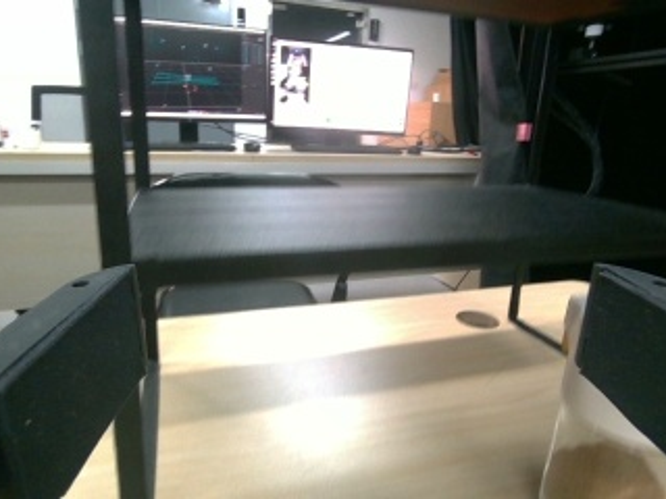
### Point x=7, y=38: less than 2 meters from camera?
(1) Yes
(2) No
2

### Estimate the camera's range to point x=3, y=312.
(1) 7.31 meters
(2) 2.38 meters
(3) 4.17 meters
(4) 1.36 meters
4

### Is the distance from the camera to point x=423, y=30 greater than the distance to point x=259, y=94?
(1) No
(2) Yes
2

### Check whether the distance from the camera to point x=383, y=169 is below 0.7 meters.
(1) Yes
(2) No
2

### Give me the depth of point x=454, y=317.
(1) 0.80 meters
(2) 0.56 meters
2

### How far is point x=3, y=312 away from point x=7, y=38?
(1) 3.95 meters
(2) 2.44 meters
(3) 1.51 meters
2

